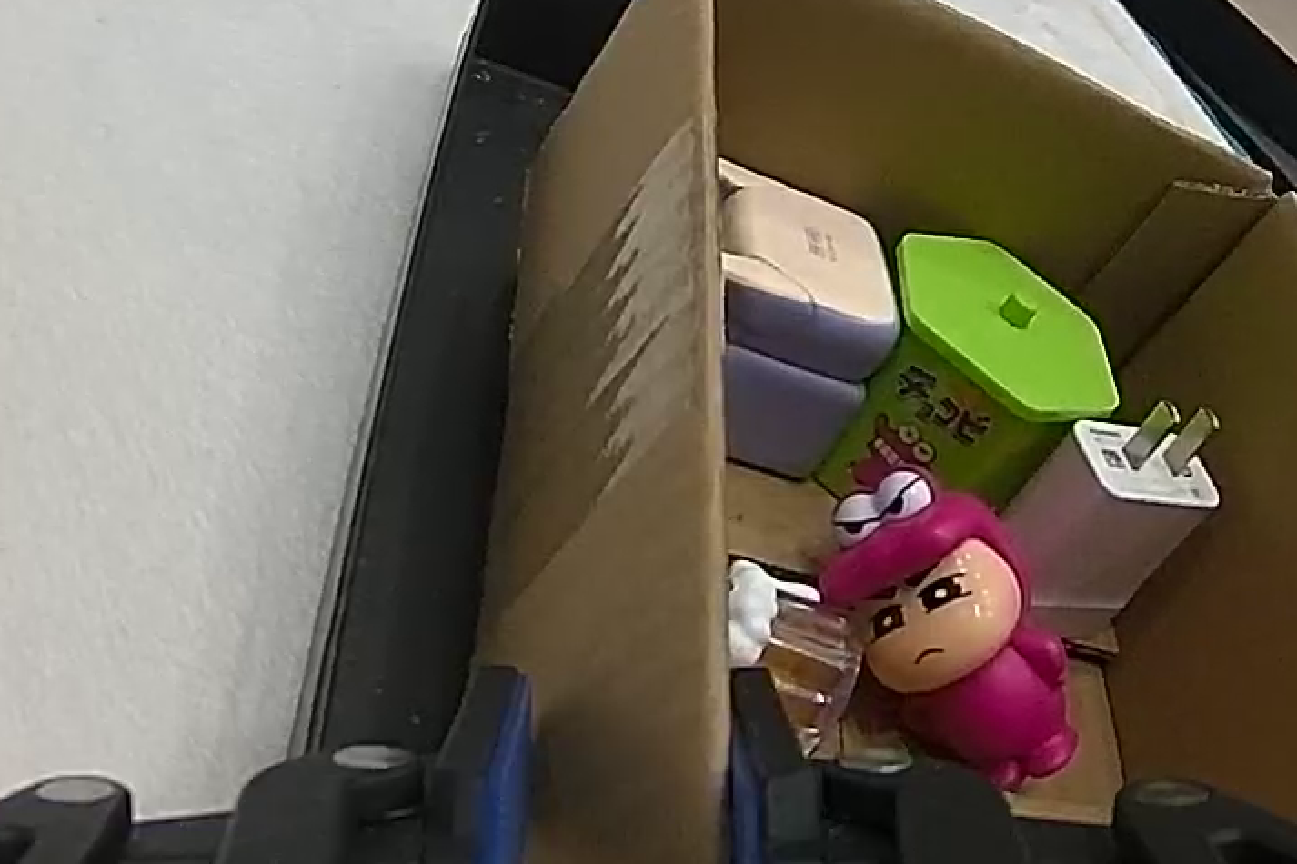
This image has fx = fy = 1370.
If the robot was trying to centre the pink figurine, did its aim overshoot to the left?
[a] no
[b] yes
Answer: b
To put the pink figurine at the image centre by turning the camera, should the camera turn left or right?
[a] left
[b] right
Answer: b
